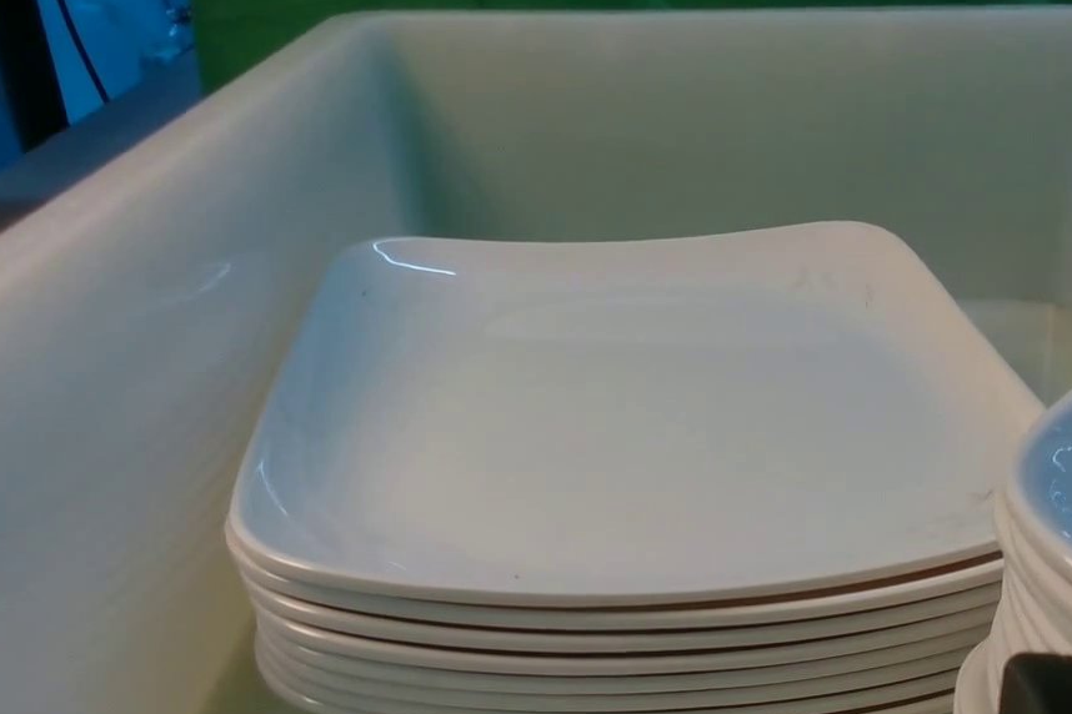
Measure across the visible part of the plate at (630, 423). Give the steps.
Physical size ~ 24.0 cm
Opposite edges: (257, 432), (1036, 403)
Apparent size = sqrt((1036 - 257)**2 + (432 - 403)**2) = 780 px
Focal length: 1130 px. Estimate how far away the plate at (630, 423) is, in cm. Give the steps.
Distance = focal length * physical size / apparent size = 1130 * 24.0 / 780 = 34.8 cm
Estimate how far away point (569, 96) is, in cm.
53.2
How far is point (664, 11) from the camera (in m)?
0.524
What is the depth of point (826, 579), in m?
0.281
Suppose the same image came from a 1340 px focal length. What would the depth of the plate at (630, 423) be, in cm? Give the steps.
Distance = focal length * physical size / apparent size = 1340 * 24.0 / 780 = 41.2 cm
